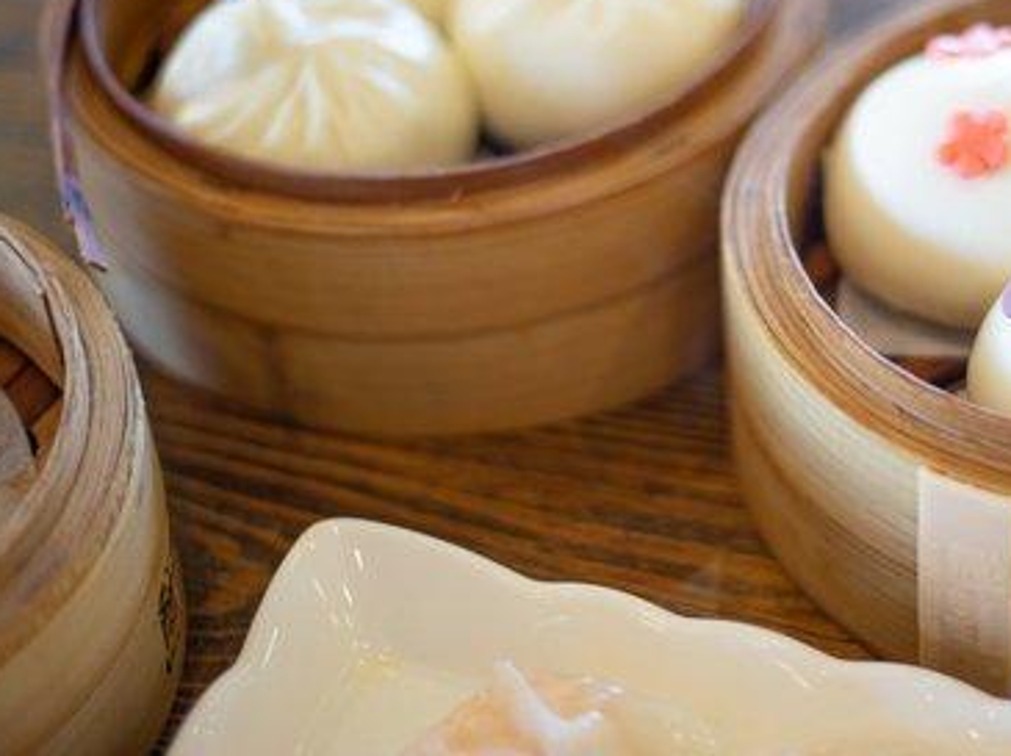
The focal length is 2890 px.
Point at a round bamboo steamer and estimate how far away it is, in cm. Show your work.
Location: (419, 242)
Endpoints: (70, 209), (812, 48)
Apparent size = √((812 − 70)² + (209 − 48)²) = 759 px
Physical size ≈ 15.2 cm
Distance from the camera = focal length × physical size ÷ apparent size = 2890 × 15.2 ÷ 759 = 57.9 cm
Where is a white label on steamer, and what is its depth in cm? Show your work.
Location: (970, 582)
Endpoints: (956, 480), (981, 688)
Apparent size = √((981 − 956)² + (688 − 480)²) = 209 px
Physical size ≈ 3.6 cm
Distance from the camera = focal length × physical size ÷ apparent size = 2890 × 3.6 ÷ 209 = 49.8 cm
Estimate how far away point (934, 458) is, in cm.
49.5
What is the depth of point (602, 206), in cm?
56.3
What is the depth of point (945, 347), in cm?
56.2
